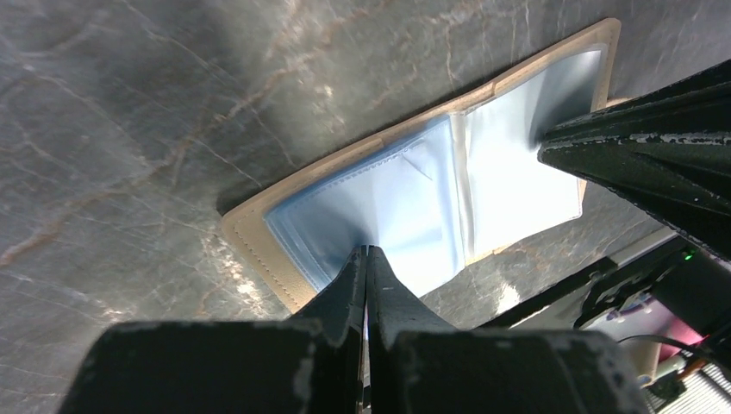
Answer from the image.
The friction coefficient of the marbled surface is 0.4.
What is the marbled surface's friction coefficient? The marbled surface's friction coefficient is 0.4.
What distance separates the card holder near x=431, y=198 from the camera in cm? The z-distance from the camera to the card holder near x=431, y=198 is 15.1 cm.
What's the straight distance from the point at x=131, y=197 over to the point at x=282, y=273 in cm? The vector from the point at x=131, y=197 to the point at x=282, y=273 has a length of 6.0 cm.
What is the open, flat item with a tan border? An open wallet or card holder
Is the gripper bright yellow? No, it's black.
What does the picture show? An open tan-edged wallet or card holder lies on a dark marbled surface between black gripper fingers, with some clutter at the lower right.
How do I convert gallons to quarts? Multiply the number of gallons by 4 to get quarts.
Let me check the distance from the card holder near x=431, y=198 to the point at x=477, y=96. I need it in cm. The point at x=477, y=96 lies at a distance from the card holder near x=431, y=198 of about 4.3 cm.
Which is nearer to the camera, would you say: the point at x=103, y=235 or the point at x=282, y=273? In this photo, of the point at x=103, y=235 and the point at x=282, y=273, the one closer to the camera is the point at x=103, y=235.
